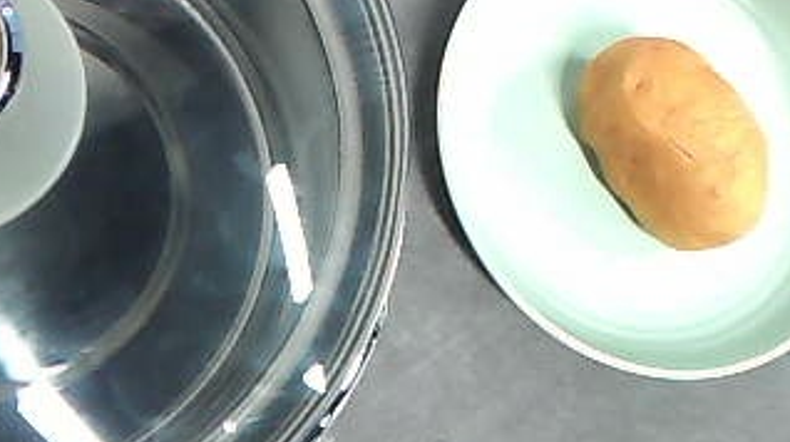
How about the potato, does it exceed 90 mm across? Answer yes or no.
no
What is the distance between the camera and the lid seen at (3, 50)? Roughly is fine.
236 mm or so.
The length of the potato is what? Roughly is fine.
93 mm or so.
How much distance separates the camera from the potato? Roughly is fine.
It's about 446 mm away.
